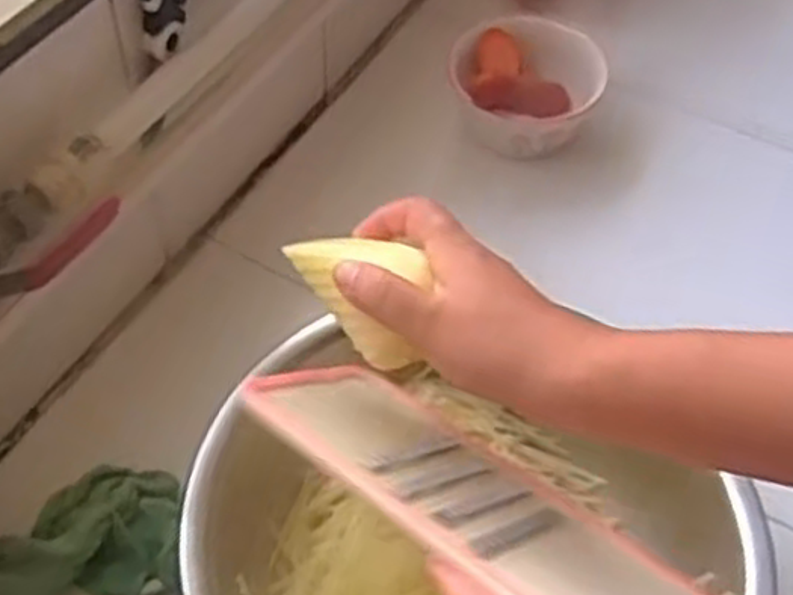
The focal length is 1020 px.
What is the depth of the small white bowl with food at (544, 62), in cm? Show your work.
Opposite edges: (449, 78), (608, 78)
Real size: about 11.8 cm
Apparent size = 608 - 449 = 159 px
Depth = focal length * real size / apparent size = 1020 * 11.8 / 159 = 75.7 cm
